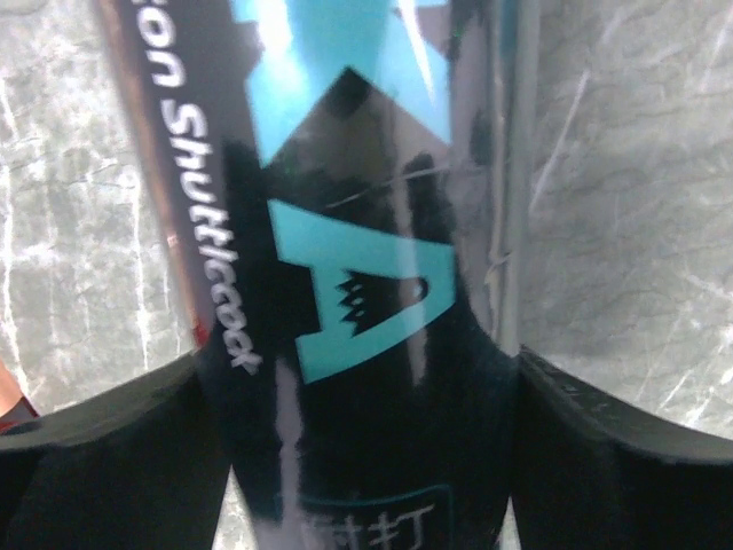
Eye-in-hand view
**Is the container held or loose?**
It appears to be held between the dark gripper fingers.

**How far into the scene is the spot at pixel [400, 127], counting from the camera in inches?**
2.6 in

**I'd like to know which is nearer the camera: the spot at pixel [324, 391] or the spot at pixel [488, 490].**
the spot at pixel [324, 391]

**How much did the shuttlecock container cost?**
The photo doesn't show its price, so I can't tell.

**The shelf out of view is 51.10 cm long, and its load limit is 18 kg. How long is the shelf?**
51.10 cm

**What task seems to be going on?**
The gripper seems to be grasping a shuttlecock container.

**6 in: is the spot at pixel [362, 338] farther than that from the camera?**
no

